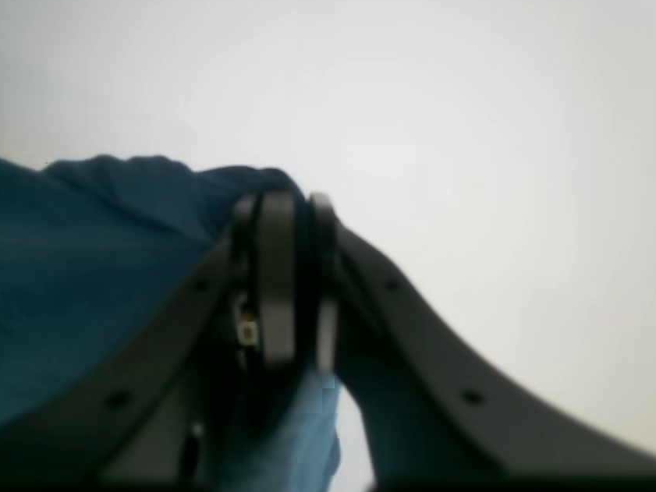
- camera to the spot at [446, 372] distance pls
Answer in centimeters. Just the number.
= 6.3
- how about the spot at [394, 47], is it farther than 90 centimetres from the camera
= No.
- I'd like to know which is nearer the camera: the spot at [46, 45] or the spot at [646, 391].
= spot at [46, 45]
